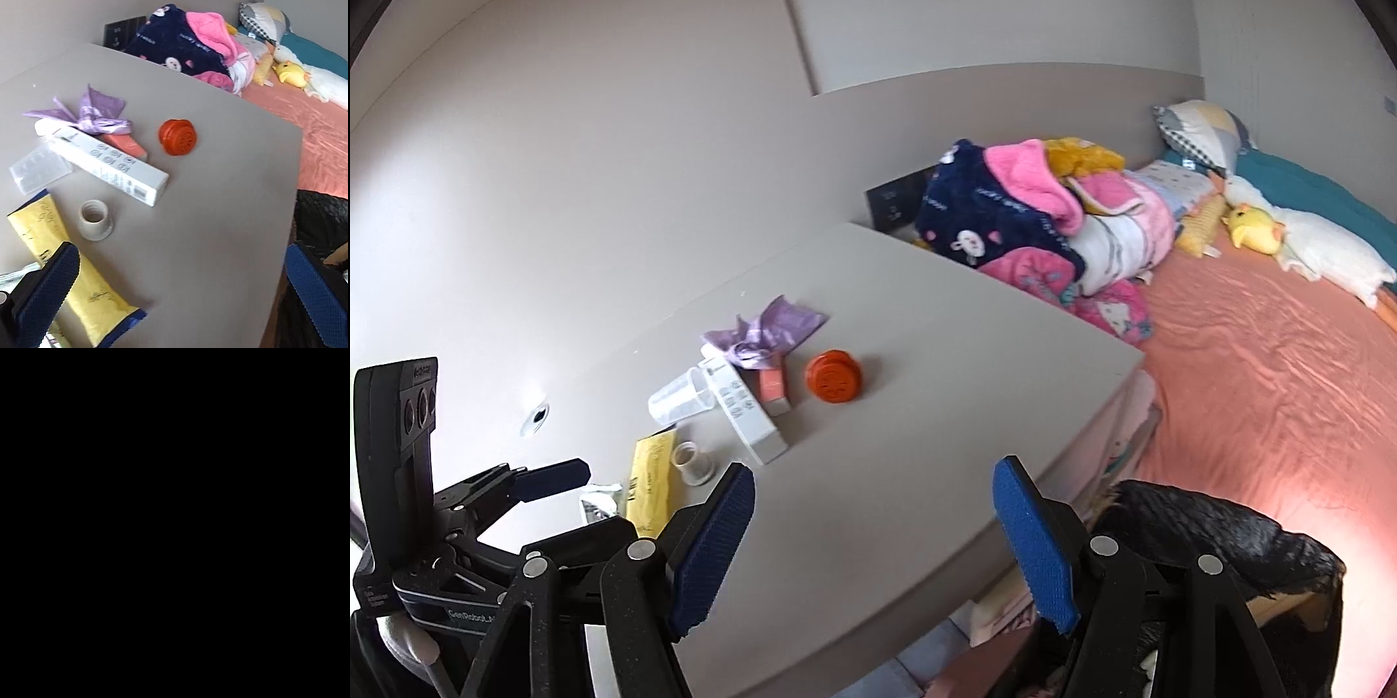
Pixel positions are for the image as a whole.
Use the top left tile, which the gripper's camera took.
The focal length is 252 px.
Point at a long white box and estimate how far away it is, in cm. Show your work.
Location: (109, 165)
Edge pixels: (96, 178), (112, 146)
Size in the image = √((112 - 96)² + (178 - 146)²) = 36 px
True size ≈ 3.6 cm
Depth = focal length × true size / size in the image = 252 × 3.6 / 36 = 25.2 cm
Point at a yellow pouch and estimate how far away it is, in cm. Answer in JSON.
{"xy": [93, 296], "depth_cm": 15.7}
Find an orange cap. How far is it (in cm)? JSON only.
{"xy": [177, 136], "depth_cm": 27.5}
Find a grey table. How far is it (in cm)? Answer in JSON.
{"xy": [203, 173], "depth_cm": 29.4}
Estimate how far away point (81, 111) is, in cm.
28.3
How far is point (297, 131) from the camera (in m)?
0.417
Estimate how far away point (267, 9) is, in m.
1.527
